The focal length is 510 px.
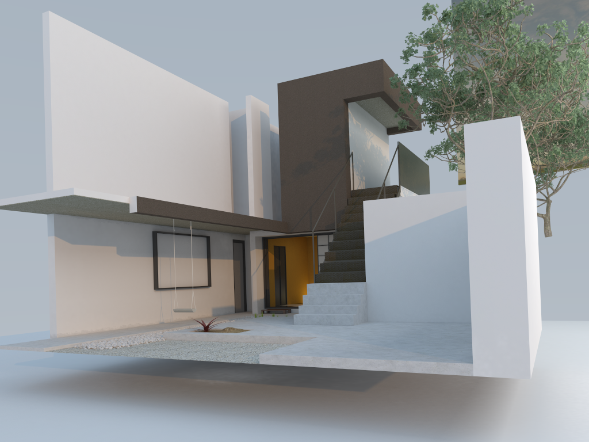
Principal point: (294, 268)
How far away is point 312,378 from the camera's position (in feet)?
26.4

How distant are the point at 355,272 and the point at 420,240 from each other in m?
1.53

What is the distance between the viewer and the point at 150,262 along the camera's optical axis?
1105 cm

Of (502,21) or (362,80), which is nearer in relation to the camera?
(502,21)

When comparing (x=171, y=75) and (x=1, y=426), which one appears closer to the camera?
(x=1, y=426)

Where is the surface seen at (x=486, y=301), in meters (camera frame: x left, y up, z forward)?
(-1.77, -0.30, 4.69)

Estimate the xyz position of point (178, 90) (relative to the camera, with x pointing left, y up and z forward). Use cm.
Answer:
(276, 425, 1211)

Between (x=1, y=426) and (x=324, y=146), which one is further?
(x=324, y=146)

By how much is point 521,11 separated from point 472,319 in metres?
5.82

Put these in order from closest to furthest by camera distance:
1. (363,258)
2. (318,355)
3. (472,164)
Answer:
(472,164) → (318,355) → (363,258)

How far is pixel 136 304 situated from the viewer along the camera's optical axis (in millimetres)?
10644

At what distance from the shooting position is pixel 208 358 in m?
6.30

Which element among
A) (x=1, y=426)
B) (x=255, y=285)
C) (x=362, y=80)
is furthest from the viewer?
(x=255, y=285)

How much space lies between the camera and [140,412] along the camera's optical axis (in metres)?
6.32

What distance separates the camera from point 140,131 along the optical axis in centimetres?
1094

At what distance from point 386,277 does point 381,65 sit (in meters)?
5.29

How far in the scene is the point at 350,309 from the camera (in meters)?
8.99

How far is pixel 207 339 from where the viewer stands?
8.14 m

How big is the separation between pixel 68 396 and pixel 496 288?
6.04 m

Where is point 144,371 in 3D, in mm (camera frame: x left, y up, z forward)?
(2732, -1860, 9223)

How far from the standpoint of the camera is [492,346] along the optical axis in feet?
15.3

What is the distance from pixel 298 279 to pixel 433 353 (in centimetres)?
1024

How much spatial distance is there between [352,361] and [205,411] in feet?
6.99
